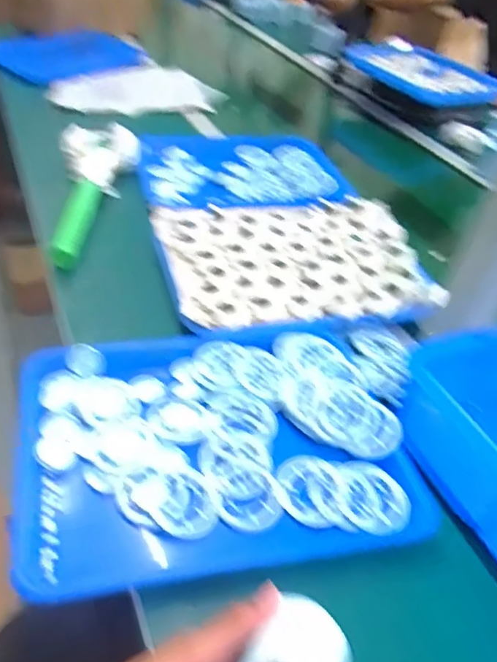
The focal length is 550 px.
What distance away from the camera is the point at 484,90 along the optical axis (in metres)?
1.214

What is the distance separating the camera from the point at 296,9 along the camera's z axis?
2095mm

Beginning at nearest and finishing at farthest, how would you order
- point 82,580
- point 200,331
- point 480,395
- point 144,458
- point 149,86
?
point 82,580 → point 144,458 → point 480,395 → point 200,331 → point 149,86

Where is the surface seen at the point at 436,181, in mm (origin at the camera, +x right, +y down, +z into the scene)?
(496, -395, 1469)

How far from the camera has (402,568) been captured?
1.386 ft

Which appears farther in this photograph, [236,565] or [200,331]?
[200,331]

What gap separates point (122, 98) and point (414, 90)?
70.2 centimetres

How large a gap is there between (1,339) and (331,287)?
4.970 feet

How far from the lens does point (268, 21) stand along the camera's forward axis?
185.2 centimetres

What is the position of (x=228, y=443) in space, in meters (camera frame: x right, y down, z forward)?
(-0.019, 0.103, 0.496)

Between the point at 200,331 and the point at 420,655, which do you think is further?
the point at 200,331

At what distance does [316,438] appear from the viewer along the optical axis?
509mm

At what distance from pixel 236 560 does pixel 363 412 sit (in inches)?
7.44

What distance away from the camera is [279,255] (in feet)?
2.336

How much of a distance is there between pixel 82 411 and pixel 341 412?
0.804 feet

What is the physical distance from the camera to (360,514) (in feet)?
1.524

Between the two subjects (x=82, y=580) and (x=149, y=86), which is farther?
(x=149, y=86)

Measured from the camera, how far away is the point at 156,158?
0.969 metres

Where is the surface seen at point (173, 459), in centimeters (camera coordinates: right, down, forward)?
(-6.7, 11.4, 47.8)

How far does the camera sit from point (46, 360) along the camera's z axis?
1.821ft

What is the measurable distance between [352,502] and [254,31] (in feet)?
6.726

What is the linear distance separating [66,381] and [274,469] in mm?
224

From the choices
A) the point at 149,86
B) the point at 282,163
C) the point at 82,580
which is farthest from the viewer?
the point at 149,86
